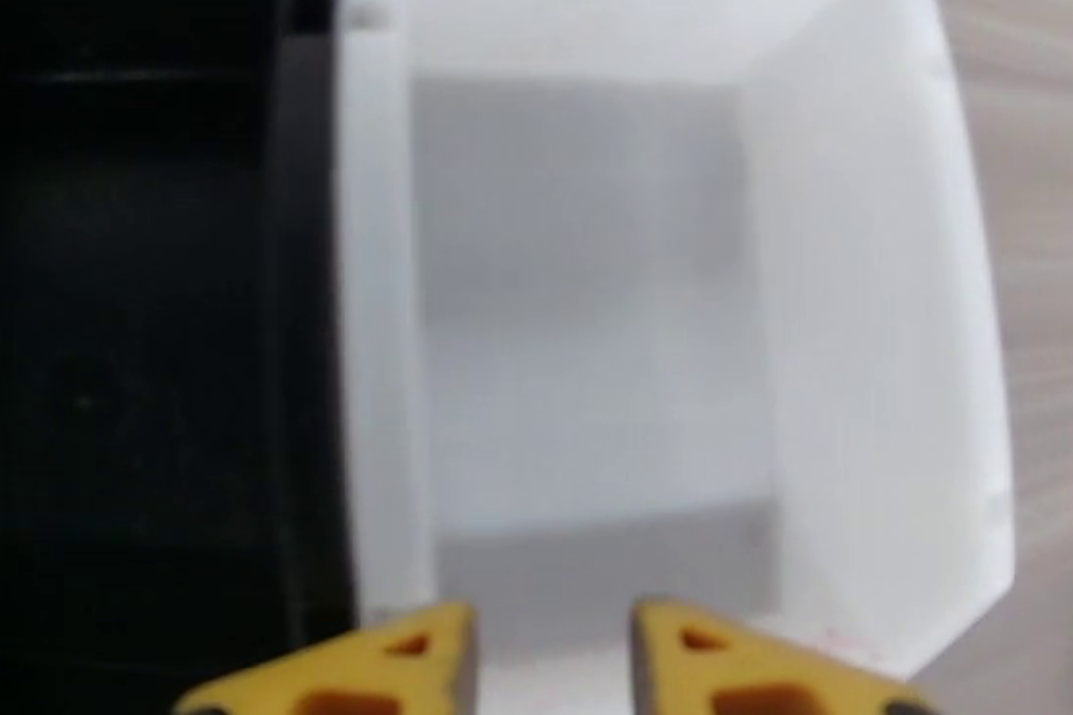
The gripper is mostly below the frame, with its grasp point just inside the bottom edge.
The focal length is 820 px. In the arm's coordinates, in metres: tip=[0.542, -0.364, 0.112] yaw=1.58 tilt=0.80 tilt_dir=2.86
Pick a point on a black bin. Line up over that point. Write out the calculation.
Black bin: at (14, 256)
Where the gripper would land: (431, 552)
Gap right in the picture: about -0.105 m
Gap up in the picture: about 0.062 m
Picture right, in the arm's axes = (cos(yaw), sin(yaw)) = (cos(1.58), sin(1.58)) = (-0.009, 1.000)
Picture up, in the arm's axes = (-sin(yaw), cos(yaw)) = (-1.000, -0.009)
Move = gap right * picture right + gap up * picture up = -0.105 * (-0.009, 1.000) + 0.062 * (-1.000, -0.009) = (-0.061, -0.106) m
New position = tip + move = (0.542, -0.364) + (-0.061, -0.106) = (0.481, -0.470) m
Length of the move = sqrt((-0.061)^2 + (-0.106)^2) = 0.122 m
Lined up already (within 0.02 m)? 0.122 >= 0.02, so no
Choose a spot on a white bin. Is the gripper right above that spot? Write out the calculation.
White bin: at (871, 256)
Where the gripper would land: (431, 552)
Gap right in the picture: about 0.084 m
Gap up in the picture: about 0.062 m
Picture right, in the arm's axes = (cos(yaw), sin(yaw)) = (cos(1.58), sin(1.58)) = (-0.009, 1.000)
Picture up, in the arm's axes = (-sin(yaw), cos(yaw)) = (-1.000, -0.009)
Move = gap right * picture right + gap up * picture up = 0.084 * (-0.009, 1.000) + 0.062 * (-1.000, -0.009) = (-0.063, 0.083) m
New position = tip + move = (0.542, -0.364) + (-0.063, 0.083) = (0.479, -0.281) m
Length of the move = sqrt((-0.063)^2 + 0.083^2) = 0.104 m
Lined up (within 0.02 m)? 0.104 >= 0.02, so no
